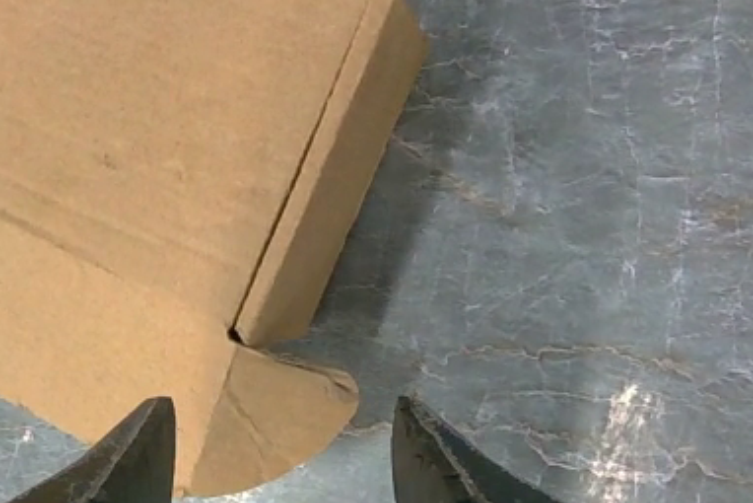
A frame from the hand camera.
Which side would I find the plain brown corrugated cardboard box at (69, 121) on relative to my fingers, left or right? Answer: left
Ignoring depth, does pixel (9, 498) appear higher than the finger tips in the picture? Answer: no
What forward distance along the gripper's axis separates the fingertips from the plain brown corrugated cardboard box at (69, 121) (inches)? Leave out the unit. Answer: 3.5
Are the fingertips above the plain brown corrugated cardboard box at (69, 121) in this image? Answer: no
